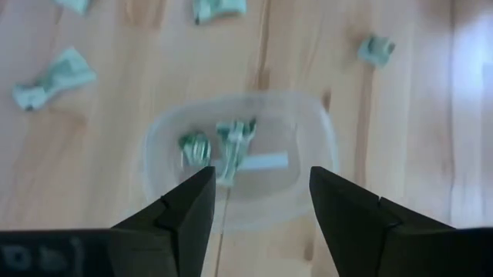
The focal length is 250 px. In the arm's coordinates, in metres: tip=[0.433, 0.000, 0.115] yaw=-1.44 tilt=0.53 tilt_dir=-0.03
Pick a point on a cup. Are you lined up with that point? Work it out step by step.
Cup: pixel (266, 196)
Where the gripper would land: (244, 178)
Error right in the image ≈ 0.020 m
Error up in the image ≈ -0.017 m
Image right, in the arm's axes = (cos(yaw), sin(yaw)) = (cos(-1.44), sin(-1.44)) = (0.130, -0.991)
Image up, in the arm's axes = (-sin(yaw), cos(yaw)) = (0.991, 0.130)
Move = error right * image right + error up * image up = 0.020 * (0.130, -0.991) + (-0.017) * (0.991, 0.130) = (-0.014, -0.022) m
New position = tip + move = (0.433, 0.000) + (-0.014, -0.022) = (0.419, -0.022) m
Distance to move = sqrt((-0.014)^2 + (-0.022)^2) = 0.026 m
Lined up (within 0.02 m)? 0.026 >= 0.02, so no
